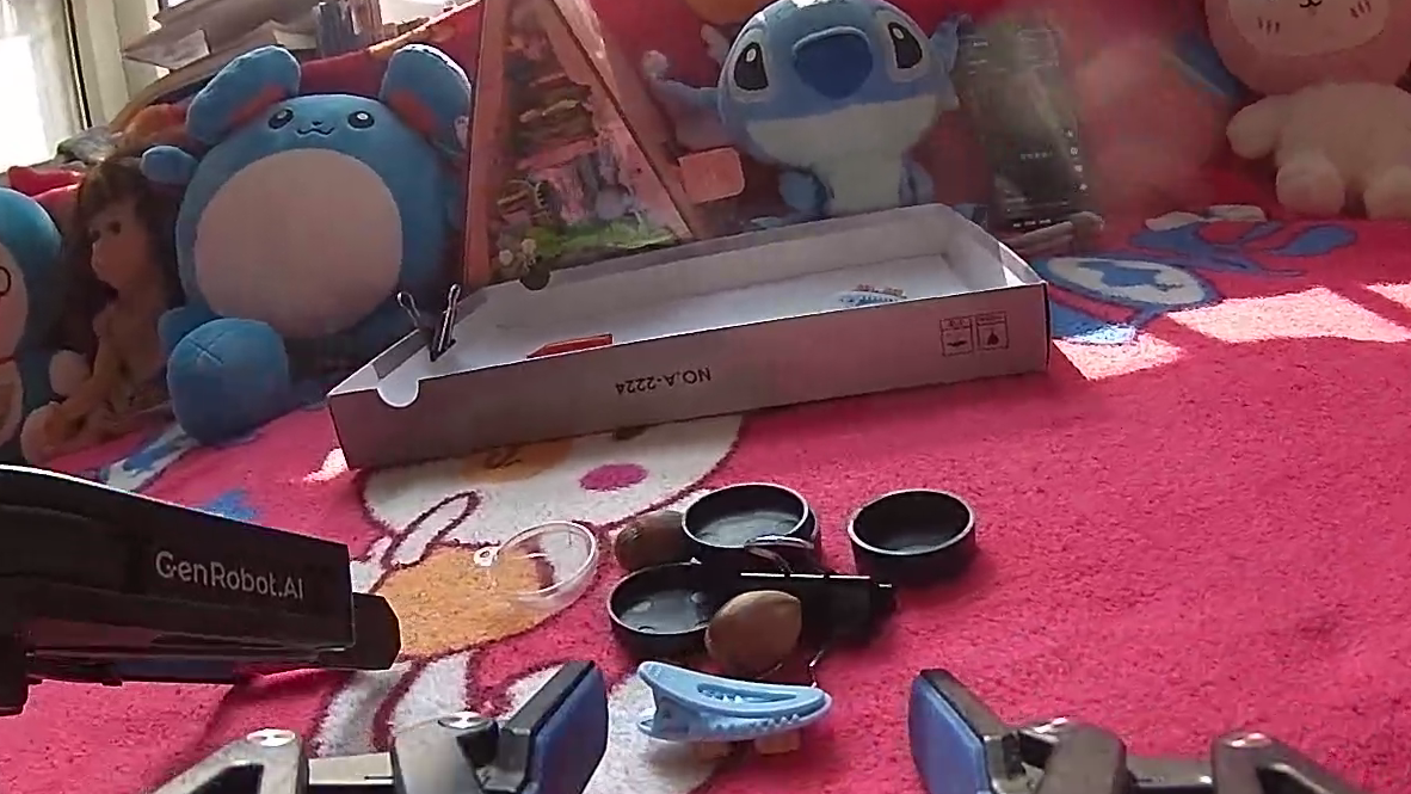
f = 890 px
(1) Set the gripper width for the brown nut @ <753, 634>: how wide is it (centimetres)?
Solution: 2.3 centimetres
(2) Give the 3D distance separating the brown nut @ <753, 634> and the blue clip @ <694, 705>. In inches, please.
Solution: 1.1 inches
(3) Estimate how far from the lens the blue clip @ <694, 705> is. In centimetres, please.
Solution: 17.1 centimetres
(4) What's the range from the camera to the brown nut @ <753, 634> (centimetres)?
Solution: 19.5 centimetres
